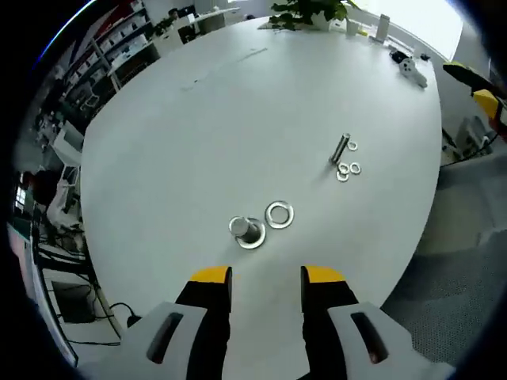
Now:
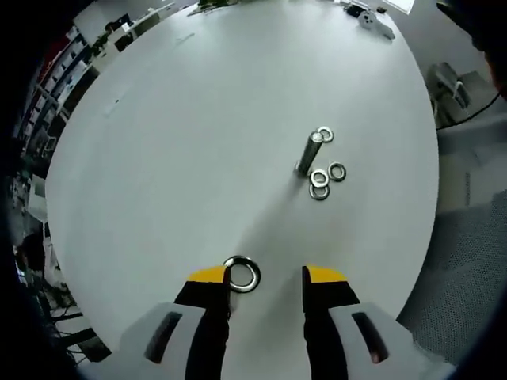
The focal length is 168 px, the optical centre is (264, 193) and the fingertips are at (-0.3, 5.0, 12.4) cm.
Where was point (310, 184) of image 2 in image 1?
[337, 170]
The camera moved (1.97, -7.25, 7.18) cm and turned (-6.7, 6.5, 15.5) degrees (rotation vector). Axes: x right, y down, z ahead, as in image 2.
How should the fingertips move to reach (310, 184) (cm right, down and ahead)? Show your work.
Same point in image 1: (337, 170)
Lens distortion: small
With the camera's turn undone = (337, 170) rotated by (6.7, -6.5, -15.5) degrees = (306, 135)
Shift in y = 135 - 184 = -49 px
Pixels from centre = 135 - 193 = -58 px
Depth = (focal length * move down - pixels from centre * move ahead) / shift = (168 * (-7.25) - (-58) * 7.18) / (-49) = (-1218 - (-416.44)) / (-49) = -801.56 / (-49) = 16.4 cm
Right of the camera = (x - centre x) * depth / focal length = (310 - 264) * 16.4 / 168 = 4.5 cm
Down from the camera = (y - centre y) * depth / focal length = (184 - 193) * 16.4 / 168 = -0.9 cm
Offset = (right, down, depth) - fingertips = (4.5, -0.9, 16.4) - (-0.3, 5.0, 12.4) = (4.8, -5.9, 4.0) cm
Is that point where the fingertips would close? no
